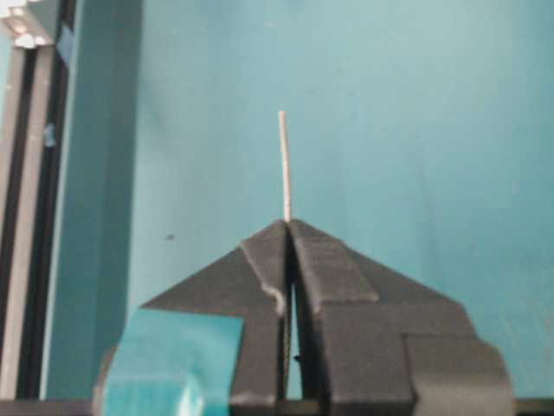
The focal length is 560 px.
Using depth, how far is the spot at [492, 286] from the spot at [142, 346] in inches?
8.2 inches
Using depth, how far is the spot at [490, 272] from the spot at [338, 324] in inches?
7.5 inches
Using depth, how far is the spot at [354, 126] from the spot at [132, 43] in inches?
4.8 inches
